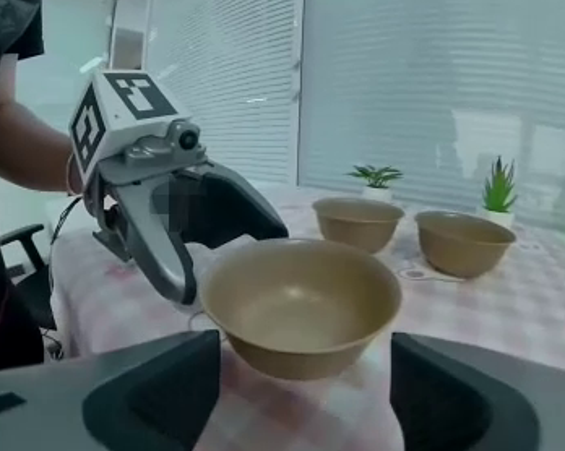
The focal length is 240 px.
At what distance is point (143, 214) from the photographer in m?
0.15

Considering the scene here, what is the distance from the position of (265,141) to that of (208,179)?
64.3 centimetres

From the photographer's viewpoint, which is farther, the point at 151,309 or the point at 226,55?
the point at 226,55

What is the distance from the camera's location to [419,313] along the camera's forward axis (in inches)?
6.93

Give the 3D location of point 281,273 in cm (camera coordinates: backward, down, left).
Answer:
(-14.0, 2.8, 0.1)

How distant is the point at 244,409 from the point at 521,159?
2.249ft

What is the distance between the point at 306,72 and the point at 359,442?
814mm

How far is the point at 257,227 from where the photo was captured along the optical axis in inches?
8.95

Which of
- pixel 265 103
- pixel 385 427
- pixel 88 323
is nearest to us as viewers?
pixel 385 427

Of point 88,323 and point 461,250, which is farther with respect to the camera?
point 461,250

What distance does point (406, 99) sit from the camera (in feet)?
1.74

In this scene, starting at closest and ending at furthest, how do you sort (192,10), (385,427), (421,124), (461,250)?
(385,427) < (461,250) < (421,124) < (192,10)

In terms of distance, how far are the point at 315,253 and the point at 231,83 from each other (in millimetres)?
933

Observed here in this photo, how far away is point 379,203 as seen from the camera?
0.32m

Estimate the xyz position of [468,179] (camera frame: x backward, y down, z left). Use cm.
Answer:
(-49.4, -11.1, -45.0)

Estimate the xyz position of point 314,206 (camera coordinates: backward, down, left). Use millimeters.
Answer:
(-310, -24, -40)

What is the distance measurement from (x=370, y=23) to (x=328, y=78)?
0.20 m

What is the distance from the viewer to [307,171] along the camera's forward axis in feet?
2.48

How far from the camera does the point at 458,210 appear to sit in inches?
20.16

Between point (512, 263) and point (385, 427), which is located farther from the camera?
point (512, 263)

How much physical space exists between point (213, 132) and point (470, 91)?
0.91m

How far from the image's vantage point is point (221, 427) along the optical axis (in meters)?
0.10

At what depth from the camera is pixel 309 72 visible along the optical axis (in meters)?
0.66
